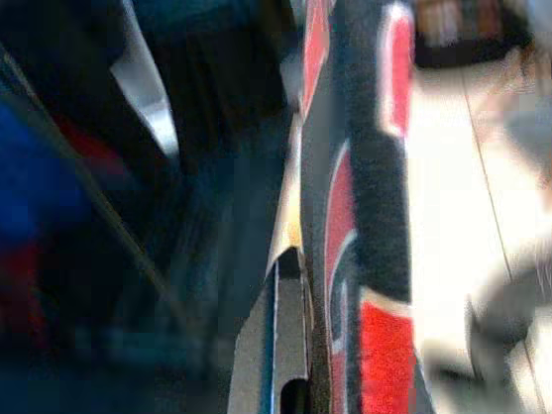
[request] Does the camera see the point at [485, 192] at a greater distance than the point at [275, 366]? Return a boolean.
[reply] true
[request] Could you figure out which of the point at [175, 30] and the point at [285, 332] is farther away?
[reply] the point at [175, 30]
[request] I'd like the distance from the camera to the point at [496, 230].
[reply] 858 mm
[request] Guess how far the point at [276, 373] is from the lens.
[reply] 66 mm
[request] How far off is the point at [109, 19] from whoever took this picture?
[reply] 829 mm
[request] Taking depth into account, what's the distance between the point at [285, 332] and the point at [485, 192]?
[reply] 976 mm
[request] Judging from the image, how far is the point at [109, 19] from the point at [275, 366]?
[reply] 933 mm
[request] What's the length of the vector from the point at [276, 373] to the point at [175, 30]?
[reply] 1056 mm
